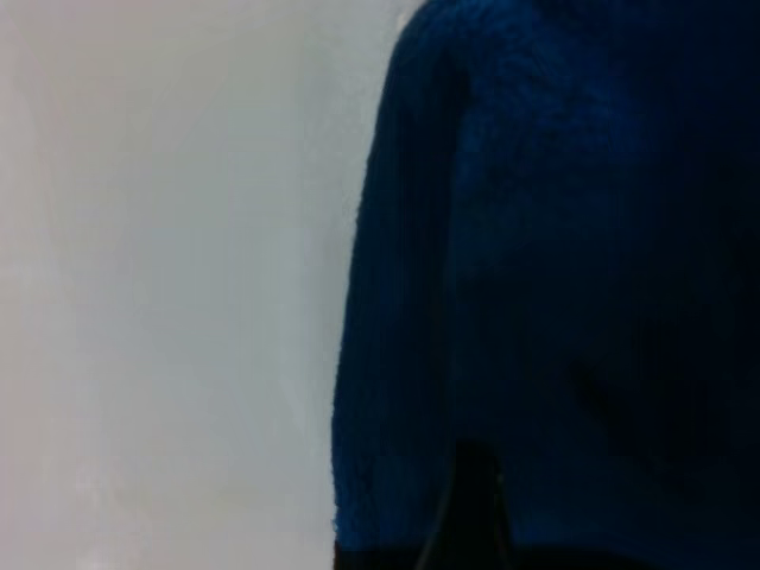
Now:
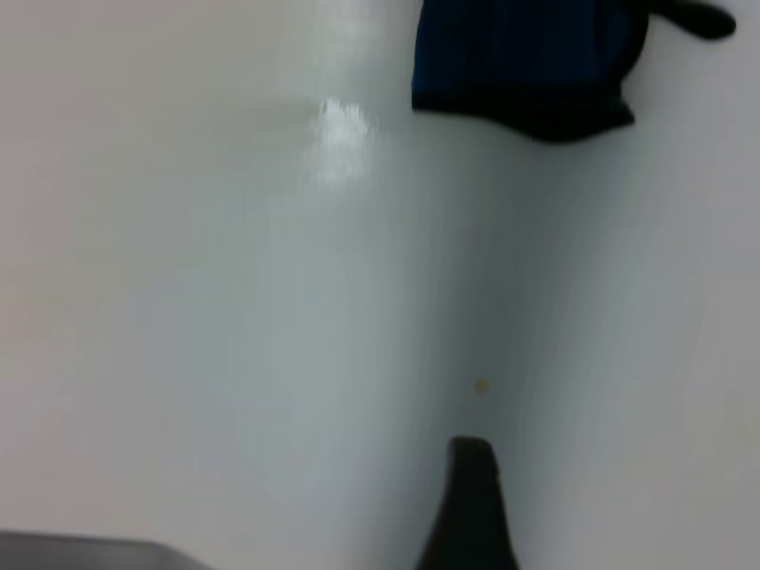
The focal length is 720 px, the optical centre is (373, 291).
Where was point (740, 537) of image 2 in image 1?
out of view
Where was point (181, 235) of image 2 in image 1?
out of view
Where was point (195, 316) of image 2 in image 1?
out of view
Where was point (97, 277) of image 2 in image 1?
out of view
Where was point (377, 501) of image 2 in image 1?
out of view
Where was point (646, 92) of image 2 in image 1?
out of view
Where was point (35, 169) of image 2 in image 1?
out of view
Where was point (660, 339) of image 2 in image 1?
out of view
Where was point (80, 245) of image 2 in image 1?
out of view
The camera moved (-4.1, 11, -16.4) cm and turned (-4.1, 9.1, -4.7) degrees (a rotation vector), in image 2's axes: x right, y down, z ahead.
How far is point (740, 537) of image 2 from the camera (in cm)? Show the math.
Same point in image 1: out of view, so can't triangulate
Depth by eye ≈ 41.7 cm
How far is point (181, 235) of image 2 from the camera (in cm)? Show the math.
Same point in image 1: out of view, so can't triangulate
Depth by eye ≈ 34.1 cm
